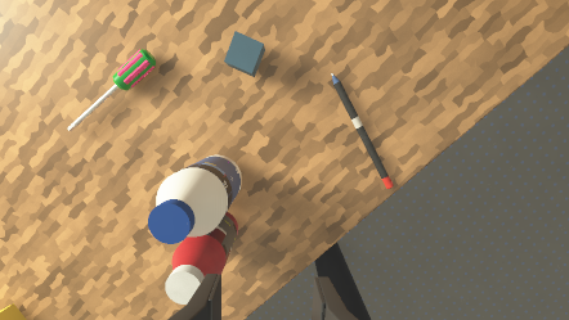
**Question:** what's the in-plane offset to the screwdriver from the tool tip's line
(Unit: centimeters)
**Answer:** 16 cm to the left and 12 cm up.

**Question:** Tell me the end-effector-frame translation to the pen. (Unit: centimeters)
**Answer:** Travel 10 cm to the right, 6 cm up and 26 cm forward.

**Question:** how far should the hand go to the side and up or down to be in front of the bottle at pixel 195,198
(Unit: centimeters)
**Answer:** 6 cm to the left and 1 cm up, then it's aligned.

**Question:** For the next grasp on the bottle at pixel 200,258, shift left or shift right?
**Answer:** Easy: left.

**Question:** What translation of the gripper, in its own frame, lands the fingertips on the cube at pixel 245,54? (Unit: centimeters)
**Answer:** Looks like 3 cm to the left, 14 cm up and 24 cm forward.

